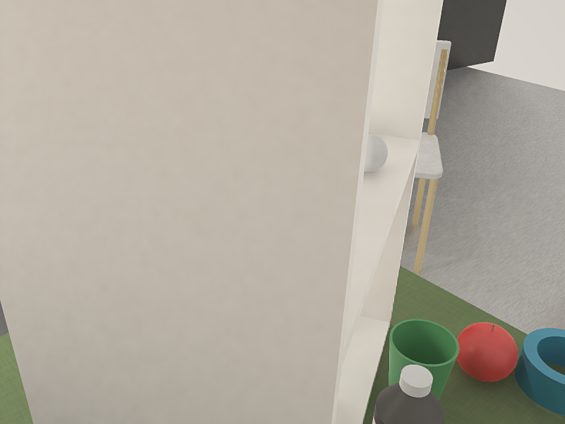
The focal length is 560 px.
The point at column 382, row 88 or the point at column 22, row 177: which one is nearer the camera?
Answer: Going with the point at column 22, row 177.
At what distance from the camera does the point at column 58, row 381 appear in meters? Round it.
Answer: About 0.45 m from the camera.
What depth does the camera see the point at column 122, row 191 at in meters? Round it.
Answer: It's 0.34 m away.
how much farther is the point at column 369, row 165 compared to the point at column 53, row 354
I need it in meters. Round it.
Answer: Something like 0.14 m.
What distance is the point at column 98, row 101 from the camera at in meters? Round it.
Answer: Maybe 0.31 m.
